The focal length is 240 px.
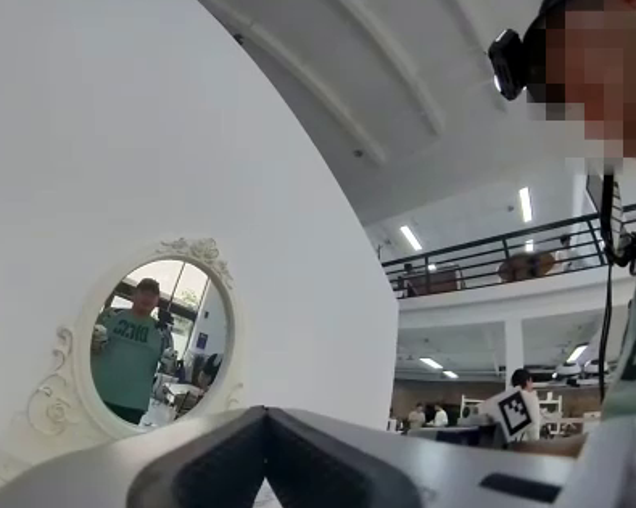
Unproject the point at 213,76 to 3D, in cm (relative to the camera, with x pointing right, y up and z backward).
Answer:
(-49.9, 97.5, -109.1)

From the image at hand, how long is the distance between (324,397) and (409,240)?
21.991ft

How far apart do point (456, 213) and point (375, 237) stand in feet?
7.47

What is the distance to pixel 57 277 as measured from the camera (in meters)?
0.42

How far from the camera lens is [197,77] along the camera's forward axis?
3.284ft

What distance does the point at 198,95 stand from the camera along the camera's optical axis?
978 millimetres

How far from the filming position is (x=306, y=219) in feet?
4.43

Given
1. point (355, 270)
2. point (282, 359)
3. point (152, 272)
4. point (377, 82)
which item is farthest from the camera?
point (377, 82)

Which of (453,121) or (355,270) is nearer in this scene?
(355,270)

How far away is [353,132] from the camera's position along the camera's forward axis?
5.36 metres

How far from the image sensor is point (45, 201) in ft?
1.41

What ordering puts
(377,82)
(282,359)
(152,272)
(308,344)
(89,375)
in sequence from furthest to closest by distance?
1. (377,82)
2. (308,344)
3. (282,359)
4. (152,272)
5. (89,375)

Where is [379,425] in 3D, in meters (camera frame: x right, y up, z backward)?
(0.502, -1.218, -1.527)

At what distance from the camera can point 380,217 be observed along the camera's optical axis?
6.20m

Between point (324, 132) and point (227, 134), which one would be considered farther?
point (324, 132)

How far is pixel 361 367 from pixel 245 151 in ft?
4.64

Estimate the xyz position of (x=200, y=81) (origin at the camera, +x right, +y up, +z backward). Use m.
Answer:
(-0.533, 0.894, -1.012)

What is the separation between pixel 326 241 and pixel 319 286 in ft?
0.96

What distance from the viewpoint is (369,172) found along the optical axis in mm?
6082

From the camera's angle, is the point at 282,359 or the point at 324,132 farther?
the point at 324,132

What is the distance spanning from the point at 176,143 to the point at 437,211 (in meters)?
6.26

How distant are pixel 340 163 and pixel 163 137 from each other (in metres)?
5.48

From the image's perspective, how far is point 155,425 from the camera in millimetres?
520
